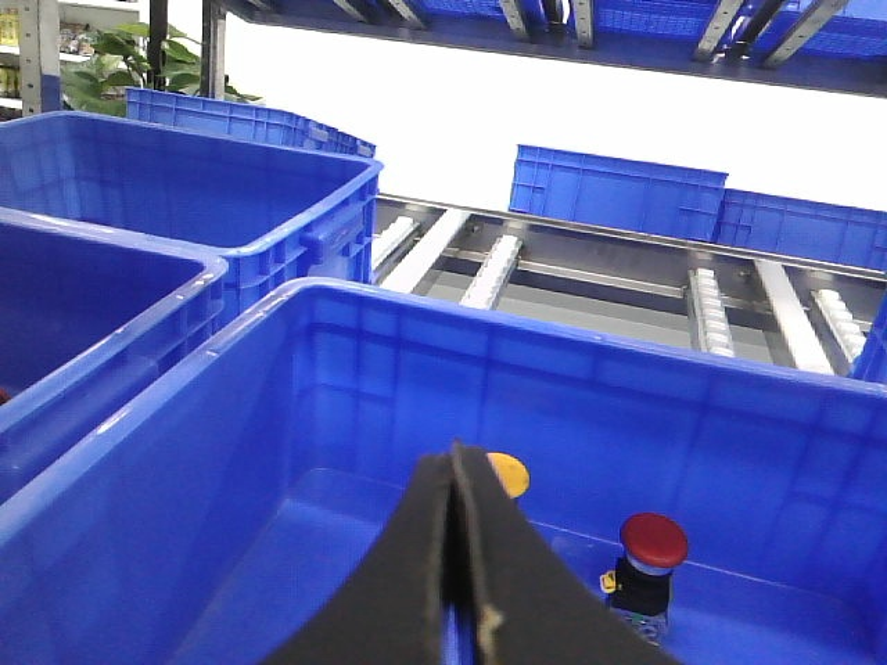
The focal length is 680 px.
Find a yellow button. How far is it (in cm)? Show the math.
Position in the image: (513, 474)
Endpoints: (502, 454), (523, 493)
Size in the image = √((523 − 502)² + (493 − 454)²) = 44 px
Actual size ≈ 2.8 cm
Depth = focal length × actual size / size in the image = 680 × 2.8 / 44 = 43.3 cm
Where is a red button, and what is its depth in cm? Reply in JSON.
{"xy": [654, 539], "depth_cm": 38.3}
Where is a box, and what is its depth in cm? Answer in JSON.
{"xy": [204, 520], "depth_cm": 38.2}
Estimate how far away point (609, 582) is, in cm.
40.4
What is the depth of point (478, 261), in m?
1.027
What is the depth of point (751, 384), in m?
0.400
